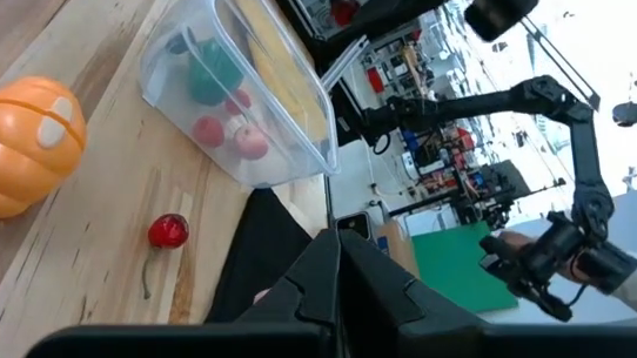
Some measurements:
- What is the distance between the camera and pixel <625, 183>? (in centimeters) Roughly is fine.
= 288
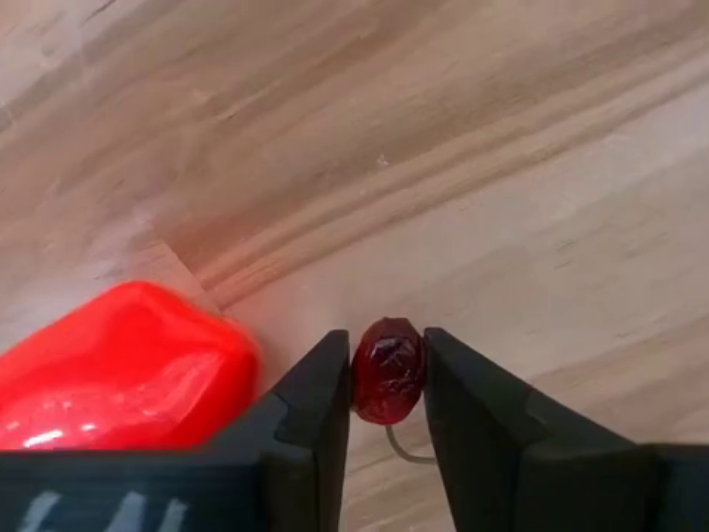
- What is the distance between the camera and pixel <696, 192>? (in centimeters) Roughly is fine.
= 10
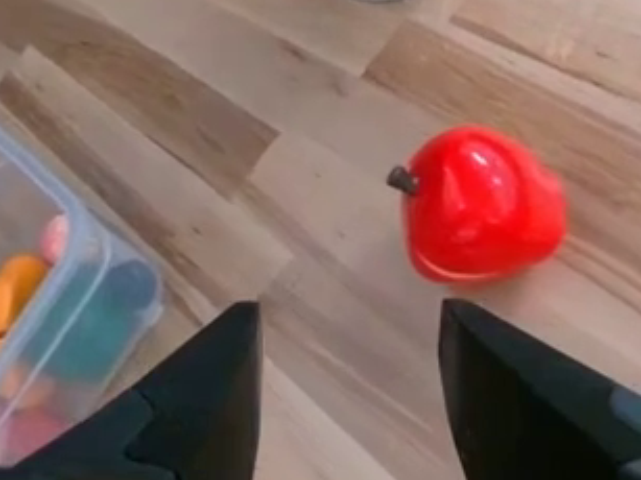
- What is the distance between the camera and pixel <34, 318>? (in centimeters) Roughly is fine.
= 26
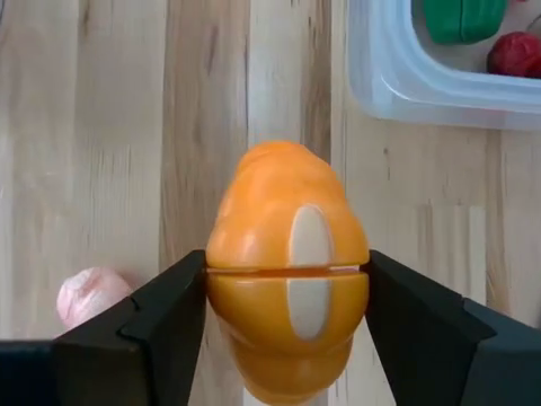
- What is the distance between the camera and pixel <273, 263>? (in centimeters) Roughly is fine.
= 9
